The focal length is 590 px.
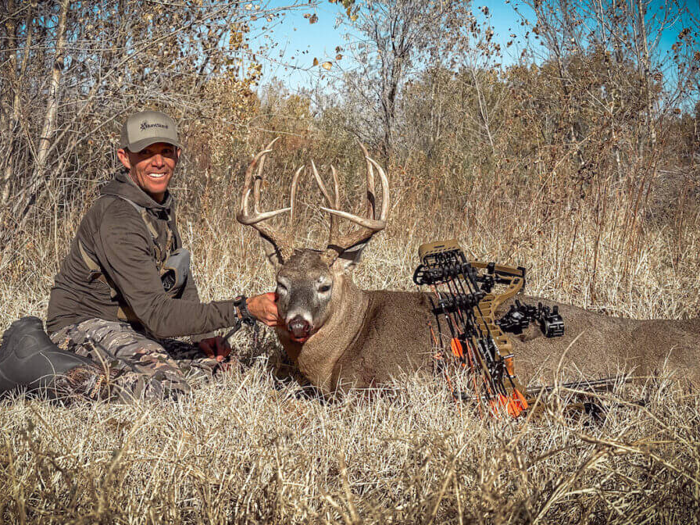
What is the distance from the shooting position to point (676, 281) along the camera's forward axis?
16.2ft

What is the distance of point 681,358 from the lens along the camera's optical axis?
3327 mm

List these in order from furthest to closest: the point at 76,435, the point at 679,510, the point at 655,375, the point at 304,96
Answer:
the point at 304,96
the point at 655,375
the point at 76,435
the point at 679,510

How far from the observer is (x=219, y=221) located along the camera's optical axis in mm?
6172

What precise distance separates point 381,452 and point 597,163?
3.62 metres

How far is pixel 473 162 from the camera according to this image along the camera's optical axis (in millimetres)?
9038

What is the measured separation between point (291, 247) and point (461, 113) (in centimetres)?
740

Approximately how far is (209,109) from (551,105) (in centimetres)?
491

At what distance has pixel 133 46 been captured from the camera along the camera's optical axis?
19.4 ft

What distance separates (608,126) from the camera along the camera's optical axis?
209 inches

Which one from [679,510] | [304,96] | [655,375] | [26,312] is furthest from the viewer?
[304,96]

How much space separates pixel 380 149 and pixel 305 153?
1280mm

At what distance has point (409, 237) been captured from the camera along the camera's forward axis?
602 cm

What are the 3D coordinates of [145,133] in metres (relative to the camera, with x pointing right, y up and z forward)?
(-1.20, 0.76, 3.44)

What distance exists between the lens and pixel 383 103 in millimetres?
10186

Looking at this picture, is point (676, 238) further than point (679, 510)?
Yes

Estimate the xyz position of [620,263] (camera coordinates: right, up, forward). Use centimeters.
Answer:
(230, -1, 510)

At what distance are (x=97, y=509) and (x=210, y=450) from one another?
28.4 inches

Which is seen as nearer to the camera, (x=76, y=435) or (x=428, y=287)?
(x=76, y=435)

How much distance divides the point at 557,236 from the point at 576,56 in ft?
13.4

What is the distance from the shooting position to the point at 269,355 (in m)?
4.18

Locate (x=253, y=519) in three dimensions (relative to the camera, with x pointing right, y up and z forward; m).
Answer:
(-0.32, -0.84, 1.92)

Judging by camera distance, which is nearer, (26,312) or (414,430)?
(414,430)
